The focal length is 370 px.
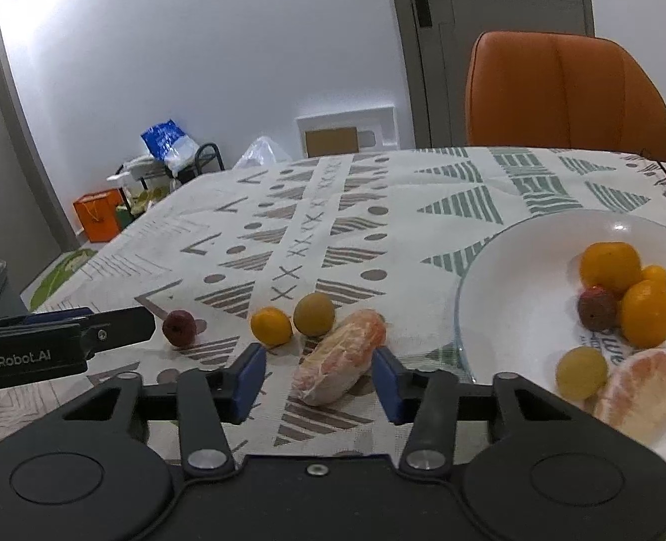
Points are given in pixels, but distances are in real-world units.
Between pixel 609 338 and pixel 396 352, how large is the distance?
0.130 meters

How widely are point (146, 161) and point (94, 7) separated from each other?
1.040m

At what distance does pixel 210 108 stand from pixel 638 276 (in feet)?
6.317

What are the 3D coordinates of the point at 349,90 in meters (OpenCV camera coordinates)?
(0.082, -0.803, 1.528)

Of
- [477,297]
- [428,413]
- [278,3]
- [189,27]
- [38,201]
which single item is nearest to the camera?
[428,413]

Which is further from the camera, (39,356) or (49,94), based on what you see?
(49,94)

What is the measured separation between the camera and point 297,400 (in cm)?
19.3

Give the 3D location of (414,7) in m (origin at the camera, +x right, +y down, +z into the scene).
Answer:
(0.352, -1.082, 1.237)

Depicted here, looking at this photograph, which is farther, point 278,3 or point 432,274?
point 278,3

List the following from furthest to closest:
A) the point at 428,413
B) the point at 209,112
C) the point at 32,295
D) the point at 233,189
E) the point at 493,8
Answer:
the point at 32,295 > the point at 209,112 > the point at 493,8 > the point at 233,189 > the point at 428,413

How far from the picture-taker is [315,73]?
1511mm

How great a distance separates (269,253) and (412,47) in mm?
1443

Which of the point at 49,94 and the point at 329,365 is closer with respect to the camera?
the point at 329,365

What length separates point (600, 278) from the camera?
0.178m

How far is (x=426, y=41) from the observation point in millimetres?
1318

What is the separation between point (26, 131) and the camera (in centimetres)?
176.0

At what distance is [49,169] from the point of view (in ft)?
6.583

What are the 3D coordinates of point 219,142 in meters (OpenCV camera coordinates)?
(-0.590, -0.669, 1.808)

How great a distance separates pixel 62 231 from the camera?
7.136 ft

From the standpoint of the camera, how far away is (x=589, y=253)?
0.189 metres

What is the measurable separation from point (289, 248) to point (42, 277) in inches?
104.83

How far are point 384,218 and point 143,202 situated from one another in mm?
1987

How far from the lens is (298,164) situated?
1.636ft
